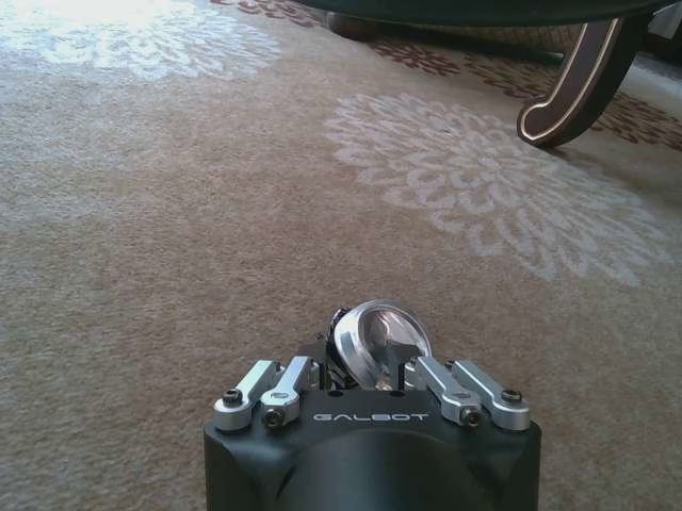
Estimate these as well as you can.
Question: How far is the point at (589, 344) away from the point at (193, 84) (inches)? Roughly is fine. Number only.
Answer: 20

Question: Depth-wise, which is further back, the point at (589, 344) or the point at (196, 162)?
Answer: point at (196, 162)

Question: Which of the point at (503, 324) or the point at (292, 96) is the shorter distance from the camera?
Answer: point at (503, 324)

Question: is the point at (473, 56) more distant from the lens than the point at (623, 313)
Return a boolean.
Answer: true

